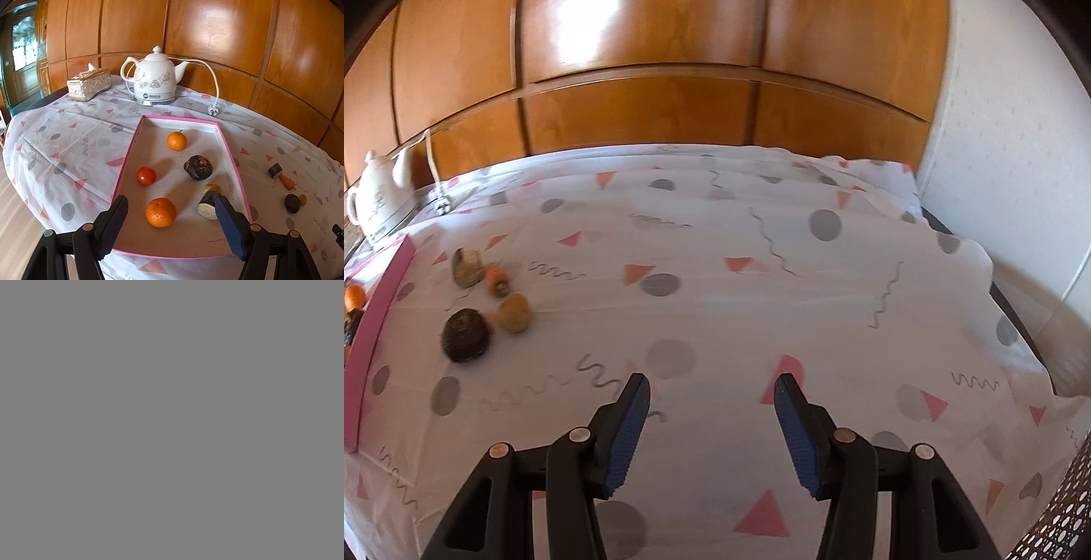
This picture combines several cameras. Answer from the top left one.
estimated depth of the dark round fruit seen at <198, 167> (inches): 9
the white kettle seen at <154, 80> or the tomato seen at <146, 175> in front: tomato
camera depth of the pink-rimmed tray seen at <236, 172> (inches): 9
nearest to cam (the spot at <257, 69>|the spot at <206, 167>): spot at <206, 167>
